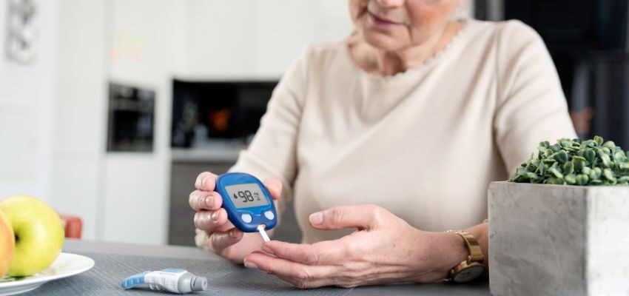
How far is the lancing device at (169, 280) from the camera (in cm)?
67.1
